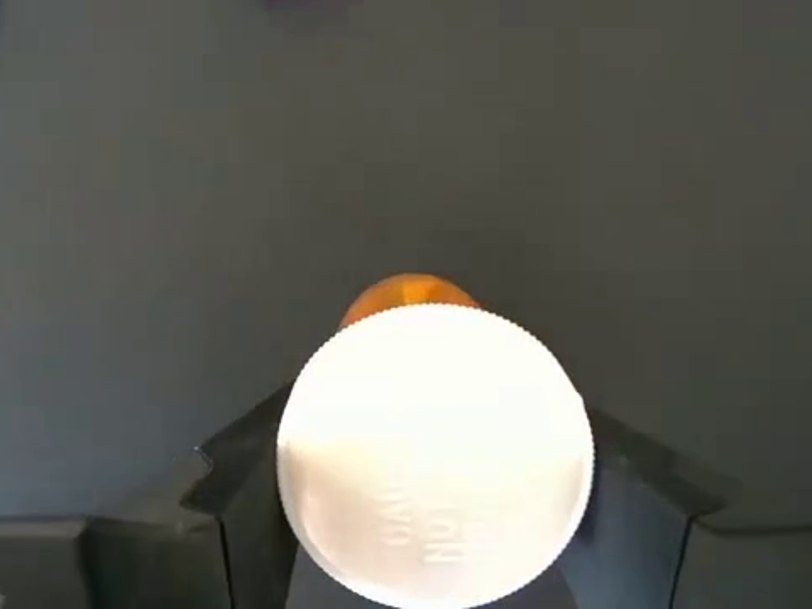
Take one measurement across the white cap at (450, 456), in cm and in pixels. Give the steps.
Physical span: about 4.3 cm
Edges: (278, 456), (592, 456)
Span in the image = 592 - 278 = 314 px
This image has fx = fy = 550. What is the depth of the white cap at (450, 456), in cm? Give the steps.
Distance = focal length * physical span / span in the image = 550 * 4.3 / 314 = 7.5 cm
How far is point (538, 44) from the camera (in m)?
0.172
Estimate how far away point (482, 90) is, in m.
0.173
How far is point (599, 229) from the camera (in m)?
0.177
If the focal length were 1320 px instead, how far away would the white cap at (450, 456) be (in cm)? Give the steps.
Distance = focal length * physical span / span in the image = 1320 * 4.3 / 314 = 18.1 cm
